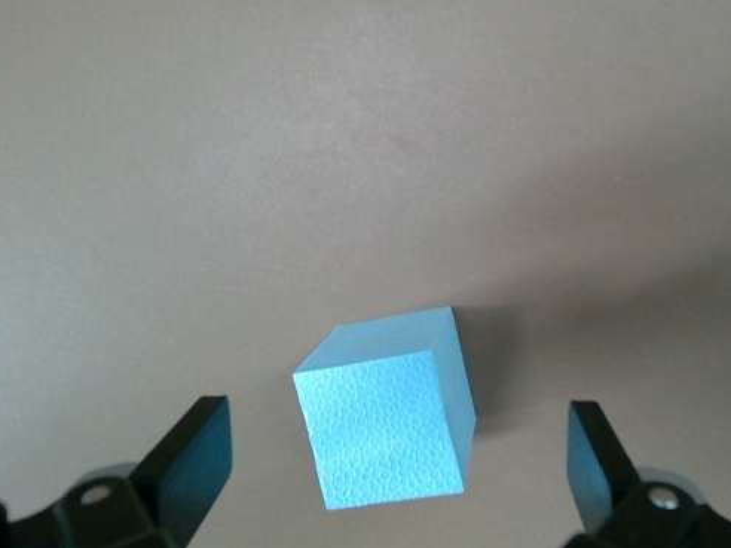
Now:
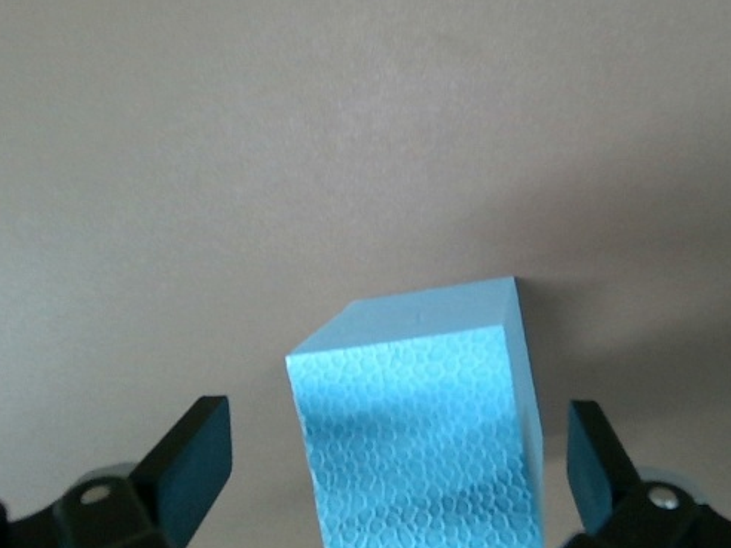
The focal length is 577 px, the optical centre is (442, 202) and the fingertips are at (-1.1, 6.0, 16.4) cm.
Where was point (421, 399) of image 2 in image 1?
[382, 398]
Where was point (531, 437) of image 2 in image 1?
[454, 419]
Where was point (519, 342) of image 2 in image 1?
[451, 354]
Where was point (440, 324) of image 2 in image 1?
[393, 348]
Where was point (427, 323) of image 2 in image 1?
[385, 347]
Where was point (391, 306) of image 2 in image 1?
[364, 331]
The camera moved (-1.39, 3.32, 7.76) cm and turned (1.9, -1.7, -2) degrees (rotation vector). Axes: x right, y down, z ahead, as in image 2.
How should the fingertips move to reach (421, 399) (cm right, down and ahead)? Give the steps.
In image 1: (382, 398)
Lens distortion: small
Without the rotation = (382, 398) rotated by (-1.9, 1.7, 2) degrees = (391, 417)
Disparity in x = 391 - 421 = -30 px
Pixels from centre = 391 - 442 = -51 px
Depth = (focal length * move right - pixels from centre * move ahead) / disparity = (577 * (-1.39) - (-51) * 7.76) / (-30) = (-802.03 - (-395.76)) / (-30) = -406.27 / (-30) = 13.5 cm
Right of the camera = (x - centre x) * depth / focal length = (421 - 442) * 13.5 / 577 = -0.5 cm
Down from the camera = (y - centre y) * depth / focal length = (399 - 202) * 13.5 / 577 = 4.6 cm
Offset = (right, down, depth) - fingertips = (-0.5, 4.6, 13.5) - (-1.1, 6.0, 16.4) = (0.6, -1.4, -2.9) cm
Would the fingertips close on that exact spot? maybe
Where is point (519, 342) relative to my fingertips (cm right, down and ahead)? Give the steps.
In image 1: (451, 354)
Lens distortion: small
Without the rotation = (451, 354) rotated by (-1.9, 1.7, 2) degrees = (463, 375)
Disparity in x = 463 - 519 = -56 px
Pixels from centre = 463 - 442 = 21 px
Depth = (focal length * move right - pixels from centre * move ahead) / disparity = (577 * (-1.39) - 21 * 7.76) / (-56) = (-802.03 - 162.96) / (-56) = -964.99 / (-56) = 17.2 cm
Right of the camera = (x - centre x) * depth / focal length = (519 - 442) * 17.2 / 577 = 2.3 cm
Down from the camera = (y - centre y) * depth / focal length = (342 - 202) * 17.2 / 577 = 4.2 cm
Offset = (right, down, depth) - fingertips = (2.3, 4.2, 17.2) - (-1.1, 6.0, 16.4) = (3.4, -1.8, 0.8) cm
Would the fingertips close on that exact spot? maybe
